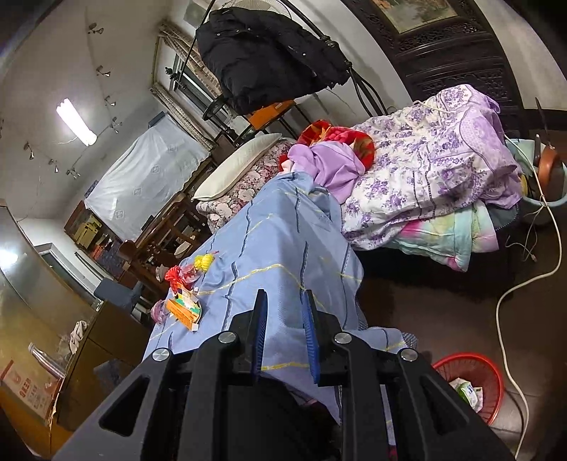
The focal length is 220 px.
Question: Depth estimate for the spot at pixel (x=299, y=217), please.
Answer: 531 mm

Question: Depth estimate for the spot at pixel (x=221, y=219), please.
Answer: 1255 mm

Question: Depth estimate for the spot at pixel (x=339, y=281), please.
Answer: 499 mm

Question: Depth estimate for the spot at pixel (x=377, y=303), please.
Answer: 704 mm

